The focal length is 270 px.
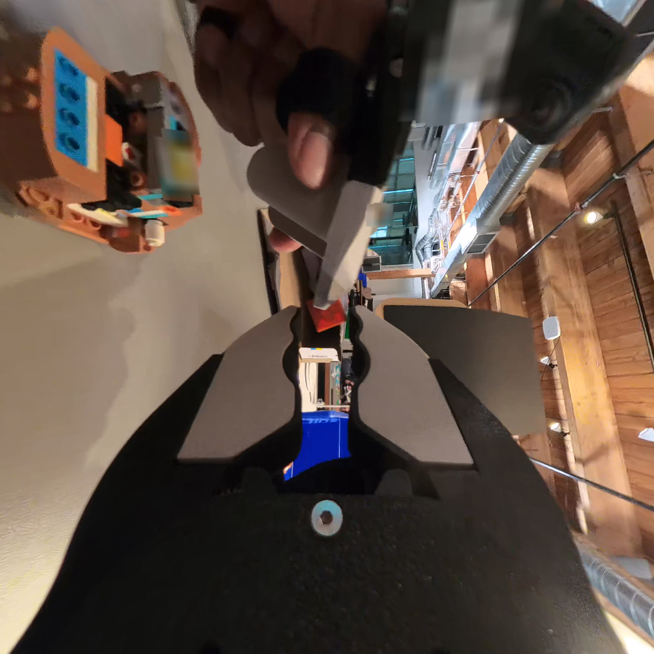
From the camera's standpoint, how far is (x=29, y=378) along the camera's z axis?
0.106 meters

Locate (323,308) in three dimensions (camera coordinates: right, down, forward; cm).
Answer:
(-0.2, -0.9, 13.0)

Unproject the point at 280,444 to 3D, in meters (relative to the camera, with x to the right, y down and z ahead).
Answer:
(-0.012, 0.030, 0.069)

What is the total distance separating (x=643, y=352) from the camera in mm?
2510

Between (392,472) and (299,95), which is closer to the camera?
(392,472)

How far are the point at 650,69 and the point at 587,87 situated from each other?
392.6 centimetres

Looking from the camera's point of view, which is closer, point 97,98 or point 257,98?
point 97,98

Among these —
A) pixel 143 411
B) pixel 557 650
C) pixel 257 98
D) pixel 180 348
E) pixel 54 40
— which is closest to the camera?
pixel 557 650

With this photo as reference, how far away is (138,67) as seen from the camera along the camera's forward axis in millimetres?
164

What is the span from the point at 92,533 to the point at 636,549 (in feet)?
14.317

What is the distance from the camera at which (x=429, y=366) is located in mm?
92

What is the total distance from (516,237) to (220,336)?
556.7cm

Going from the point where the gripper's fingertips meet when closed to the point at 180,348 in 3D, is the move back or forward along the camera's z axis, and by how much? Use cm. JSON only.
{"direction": "forward", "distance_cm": 4.7}

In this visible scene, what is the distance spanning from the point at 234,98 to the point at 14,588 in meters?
0.215

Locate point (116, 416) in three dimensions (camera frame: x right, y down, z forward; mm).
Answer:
(-109, 46, 142)

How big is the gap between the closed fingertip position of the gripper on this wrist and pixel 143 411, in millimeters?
121

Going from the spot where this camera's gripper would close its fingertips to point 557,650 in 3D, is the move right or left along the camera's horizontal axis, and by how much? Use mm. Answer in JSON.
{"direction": "right", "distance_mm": 32}

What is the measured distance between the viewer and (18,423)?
4.04 inches

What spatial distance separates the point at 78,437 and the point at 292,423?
118 millimetres

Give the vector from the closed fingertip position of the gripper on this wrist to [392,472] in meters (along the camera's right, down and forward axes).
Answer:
(0.015, 0.041, -0.084)

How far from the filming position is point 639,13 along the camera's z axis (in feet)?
5.516

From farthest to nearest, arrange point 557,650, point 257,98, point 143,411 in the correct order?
1. point 143,411
2. point 257,98
3. point 557,650

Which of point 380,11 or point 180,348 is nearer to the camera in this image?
point 380,11

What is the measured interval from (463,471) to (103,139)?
0.154m

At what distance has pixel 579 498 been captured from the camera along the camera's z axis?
10.777ft

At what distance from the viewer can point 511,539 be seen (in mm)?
51

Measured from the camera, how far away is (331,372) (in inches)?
72.54
